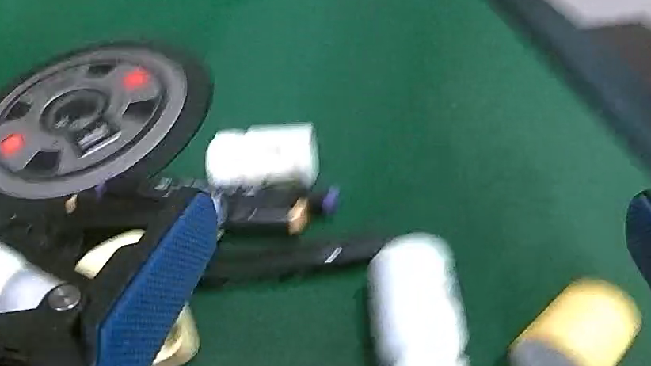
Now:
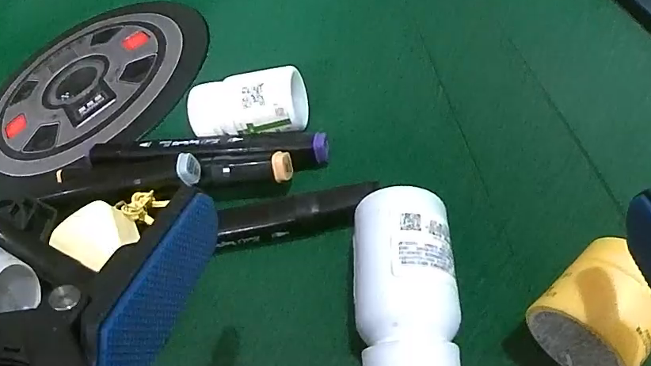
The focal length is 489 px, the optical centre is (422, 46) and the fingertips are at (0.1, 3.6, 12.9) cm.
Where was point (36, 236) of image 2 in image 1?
[58, 259]
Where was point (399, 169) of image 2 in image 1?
[400, 223]
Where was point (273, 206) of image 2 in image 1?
[294, 249]
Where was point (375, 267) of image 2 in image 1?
[393, 302]
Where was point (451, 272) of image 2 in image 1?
[462, 304]
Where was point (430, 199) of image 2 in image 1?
[443, 245]
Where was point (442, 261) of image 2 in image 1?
[455, 294]
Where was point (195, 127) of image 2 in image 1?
[212, 174]
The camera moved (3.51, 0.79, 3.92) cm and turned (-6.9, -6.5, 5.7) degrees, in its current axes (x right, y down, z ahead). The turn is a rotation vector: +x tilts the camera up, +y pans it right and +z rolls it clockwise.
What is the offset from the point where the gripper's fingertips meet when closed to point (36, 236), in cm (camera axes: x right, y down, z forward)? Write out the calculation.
Match in image 1: (58, 259)
Lens distortion: too large to triangulate
Depth ≈ 15.2 cm
Right of the camera ≈ -16.9 cm
Down from the camera ≈ 8.3 cm
From the fingertips = (right, down, depth) - fingertips = (-16.9, 8.3, 15.2) - (0.1, 3.6, 12.9) = (-17.0, 4.7, 2.3) cm
Would the fingertips close on that exact spot? no
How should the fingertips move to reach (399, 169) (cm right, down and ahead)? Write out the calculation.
Match in image 1: (400, 223)
Lens distortion: small
With the camera's turn undone = (400, 223) rotated by (6.9, 6.5, -5.7) degrees = (470, 158)
Parallax in x = 470 - 399 = 71 px
Pixels from centre = 470 - 422 = 48 px
Depth = (focal length × move right - pixels from centre × move ahead) / parallax = (489 × 3.51 - 48 × 3.92) / 71 = (1716.39 - 188.16) / 71 = 1528.23 / 71 = 21.5 cm
Right of the camera = (x - centre x) × depth / focal length = (399 - 422) × 21.5 / 489 = -1.0 cm
Down from the camera = (y - centre y) × depth / focal length = (169 - 46) × 21.5 / 489 = 5.4 cm
From the fingertips = (right, down, depth) - fingertips = (-1.0, 5.4, 21.5) - (0.1, 3.6, 12.9) = (-1.1, 1.8, 8.6) cm
Would the fingertips close on that exact spot? no
